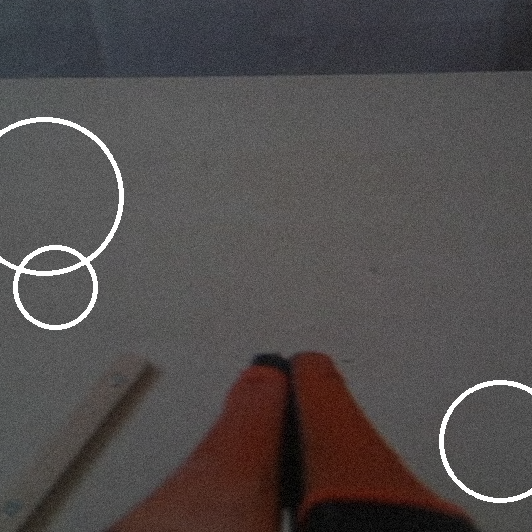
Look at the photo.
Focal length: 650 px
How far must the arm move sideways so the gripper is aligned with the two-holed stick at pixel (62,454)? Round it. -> Taken left-right from the claw, the two-holed stick at pixel (62,454) is located 0.11 metres to the left.
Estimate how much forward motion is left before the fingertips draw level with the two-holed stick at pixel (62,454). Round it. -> Projected onto the approach axis, the distance from the fingertips to the two-holed stick at pixel (62,454) comes to 0.15 metres.
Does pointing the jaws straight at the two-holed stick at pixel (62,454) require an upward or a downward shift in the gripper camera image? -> Going by the hand-eye camera, the hand must shift toward the two-holed stick at pixel (62,454) down.
